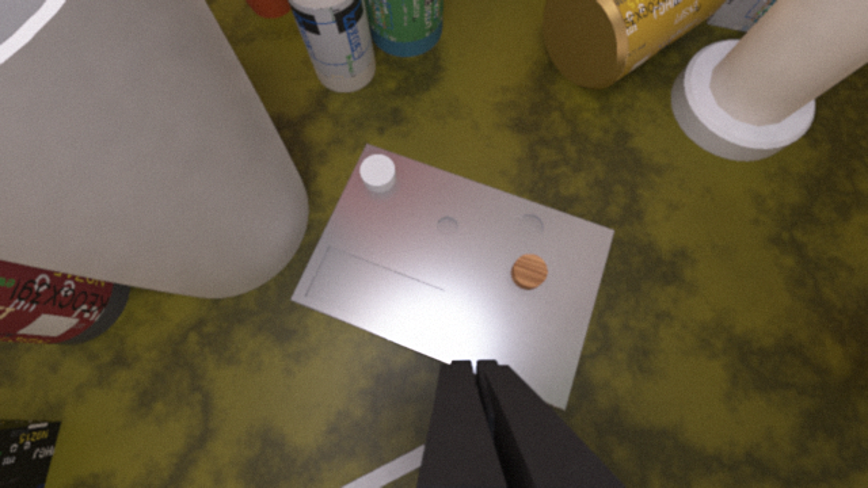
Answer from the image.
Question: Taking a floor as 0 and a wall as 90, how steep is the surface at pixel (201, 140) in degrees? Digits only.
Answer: 88

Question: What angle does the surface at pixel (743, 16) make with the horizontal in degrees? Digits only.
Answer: 90

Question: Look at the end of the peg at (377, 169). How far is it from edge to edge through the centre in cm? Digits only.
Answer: 2.3

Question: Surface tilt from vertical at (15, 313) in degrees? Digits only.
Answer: 0

